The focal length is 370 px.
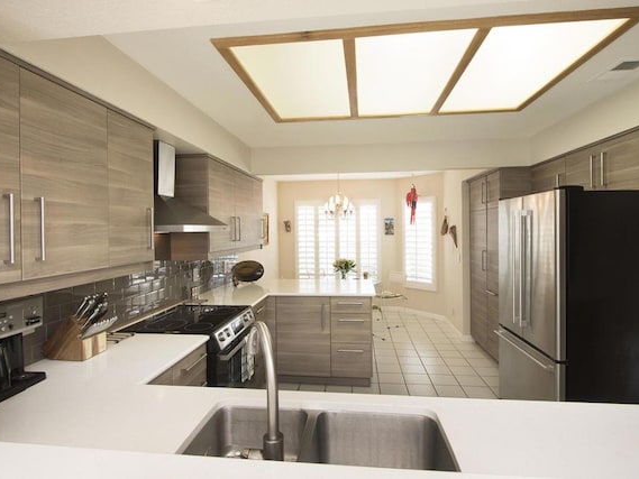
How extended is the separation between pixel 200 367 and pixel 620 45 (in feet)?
9.30

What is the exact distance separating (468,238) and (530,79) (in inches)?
116

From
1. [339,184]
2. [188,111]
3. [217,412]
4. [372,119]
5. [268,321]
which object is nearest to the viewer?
[217,412]

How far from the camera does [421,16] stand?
5.33 ft

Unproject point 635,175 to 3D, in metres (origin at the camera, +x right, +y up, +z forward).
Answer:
(2.03, 0.41, 2.45)

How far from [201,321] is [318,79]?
5.93ft

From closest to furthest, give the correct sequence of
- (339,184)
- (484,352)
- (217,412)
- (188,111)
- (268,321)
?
(217,412)
(188,111)
(268,321)
(484,352)
(339,184)

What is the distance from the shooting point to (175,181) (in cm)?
295

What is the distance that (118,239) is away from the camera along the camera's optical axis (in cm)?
181

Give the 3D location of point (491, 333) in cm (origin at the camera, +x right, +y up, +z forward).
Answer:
(194, -107, 427)

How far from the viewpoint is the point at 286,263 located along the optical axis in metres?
7.29

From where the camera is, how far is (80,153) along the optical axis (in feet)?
5.04

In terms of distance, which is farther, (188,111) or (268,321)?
(268,321)

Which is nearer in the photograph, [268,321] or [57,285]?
[57,285]

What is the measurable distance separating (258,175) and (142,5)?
3.22m

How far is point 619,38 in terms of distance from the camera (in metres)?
1.84

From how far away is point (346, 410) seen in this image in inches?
51.2

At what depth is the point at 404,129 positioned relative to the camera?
3.40 metres

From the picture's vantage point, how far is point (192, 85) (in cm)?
231

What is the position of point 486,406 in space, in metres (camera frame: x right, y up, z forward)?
(0.57, -0.57, 1.29)

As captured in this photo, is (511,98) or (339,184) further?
(339,184)

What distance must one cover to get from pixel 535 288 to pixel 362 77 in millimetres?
1703

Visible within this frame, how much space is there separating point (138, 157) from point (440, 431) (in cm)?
192
